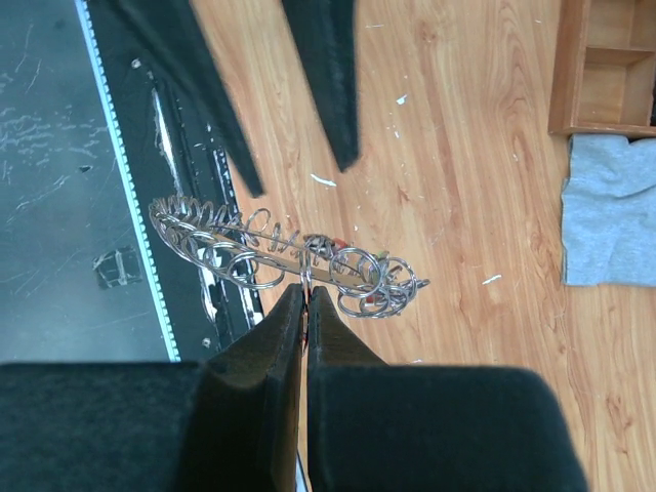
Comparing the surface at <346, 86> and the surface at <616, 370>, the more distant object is the surface at <616, 370>.
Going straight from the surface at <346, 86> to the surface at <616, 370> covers 60.4 cm.
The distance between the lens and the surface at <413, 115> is 49.0 cm.
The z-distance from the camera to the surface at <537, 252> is 50.8 cm.
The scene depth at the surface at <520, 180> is 49.9 cm.
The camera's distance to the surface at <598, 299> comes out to 51.4 cm.
